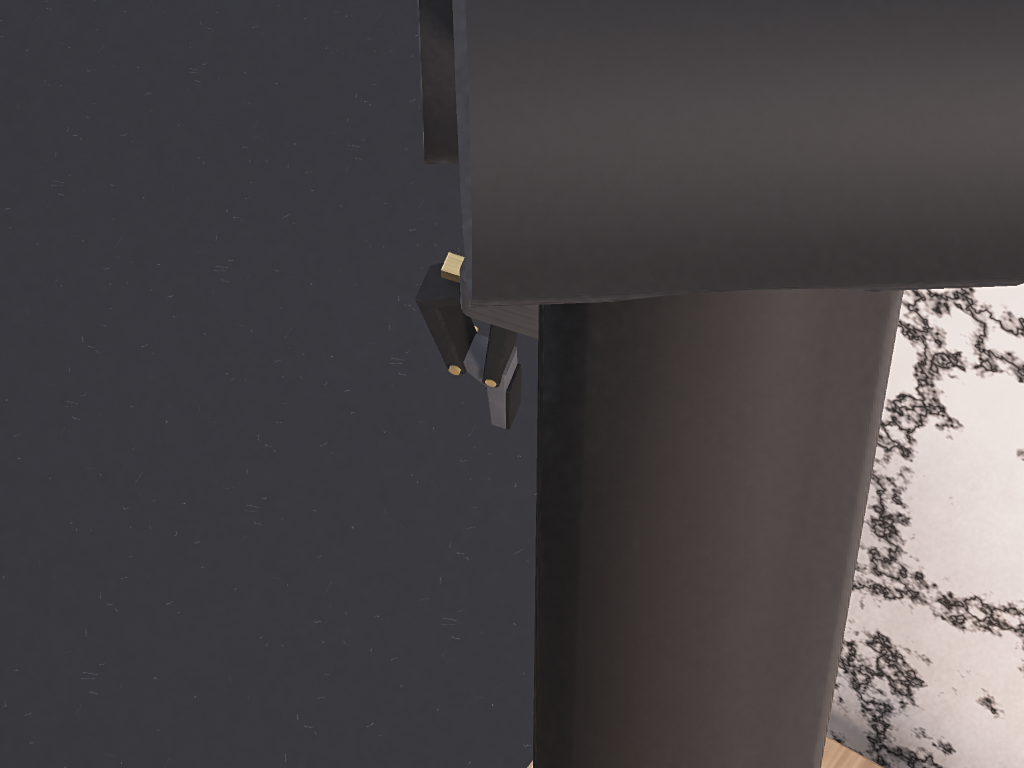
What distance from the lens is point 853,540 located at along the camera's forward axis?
405 mm

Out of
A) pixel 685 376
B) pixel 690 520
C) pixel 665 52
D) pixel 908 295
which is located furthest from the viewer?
pixel 908 295

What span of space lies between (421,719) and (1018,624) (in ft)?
3.680

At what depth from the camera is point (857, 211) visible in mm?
313

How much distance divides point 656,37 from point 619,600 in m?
0.133

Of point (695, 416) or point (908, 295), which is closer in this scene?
point (695, 416)

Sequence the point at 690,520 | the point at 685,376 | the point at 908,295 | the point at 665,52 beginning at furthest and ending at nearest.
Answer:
the point at 908,295 → the point at 690,520 → the point at 685,376 → the point at 665,52

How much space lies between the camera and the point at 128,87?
2.519 m

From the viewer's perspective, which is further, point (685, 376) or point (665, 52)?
point (685, 376)

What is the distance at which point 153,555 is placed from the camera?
205.6cm

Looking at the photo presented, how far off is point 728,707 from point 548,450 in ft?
0.216

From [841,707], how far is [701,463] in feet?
2.129

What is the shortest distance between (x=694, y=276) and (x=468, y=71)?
0.052m

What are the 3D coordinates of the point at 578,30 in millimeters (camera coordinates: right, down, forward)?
(9, -50, 298)

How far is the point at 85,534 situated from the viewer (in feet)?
6.800

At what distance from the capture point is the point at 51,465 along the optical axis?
2.131 meters

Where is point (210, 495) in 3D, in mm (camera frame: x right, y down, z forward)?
(-303, 112, 2106)

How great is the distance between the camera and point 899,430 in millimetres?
837

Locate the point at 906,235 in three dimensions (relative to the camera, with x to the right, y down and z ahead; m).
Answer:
(0.060, -0.023, 0.318)

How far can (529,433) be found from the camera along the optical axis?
216.2 cm

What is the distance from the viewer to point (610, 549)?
1.275 feet

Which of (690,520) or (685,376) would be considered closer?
(685,376)

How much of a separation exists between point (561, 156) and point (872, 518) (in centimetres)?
60.3
